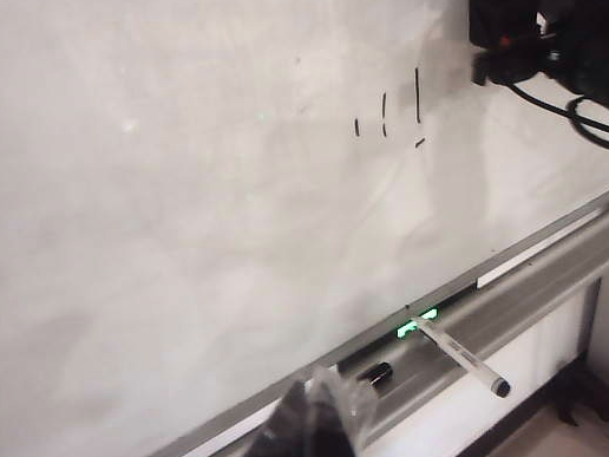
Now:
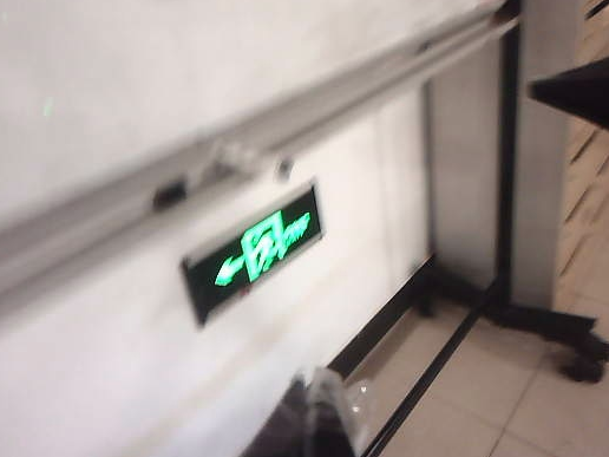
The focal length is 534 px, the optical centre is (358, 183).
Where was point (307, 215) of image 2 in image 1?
hidden
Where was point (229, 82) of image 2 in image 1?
[444, 258]
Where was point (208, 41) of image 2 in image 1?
[434, 224]
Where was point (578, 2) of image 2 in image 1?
out of view
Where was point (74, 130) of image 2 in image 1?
[299, 325]
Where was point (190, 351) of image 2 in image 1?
hidden
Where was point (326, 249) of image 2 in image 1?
hidden
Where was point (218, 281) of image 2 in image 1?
hidden
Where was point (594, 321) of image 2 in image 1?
out of view
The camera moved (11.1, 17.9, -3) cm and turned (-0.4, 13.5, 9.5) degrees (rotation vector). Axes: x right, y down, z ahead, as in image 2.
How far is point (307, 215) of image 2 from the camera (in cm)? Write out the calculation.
In image 1: hidden, so can't triangulate
Depth ≈ 124.1 cm
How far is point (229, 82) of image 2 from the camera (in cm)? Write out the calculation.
In image 1: (444, 258)
Lens distortion: small
With the camera's turn undone = (444, 258) rotated by (0.4, -13.5, -9.5) degrees = (329, 249)
Parallax in y = 249 − 82 = 167 px
Pixels from centre = 249 − 183 = 66 px
Depth = (focal length × move down − pixels from centre × move ahead) / parallax = (534 × 17.9 − 66 × (-3)) / 167 = (9558.6 − (-198)) / 167 = 9756.6 / 167 = 58.4 cm
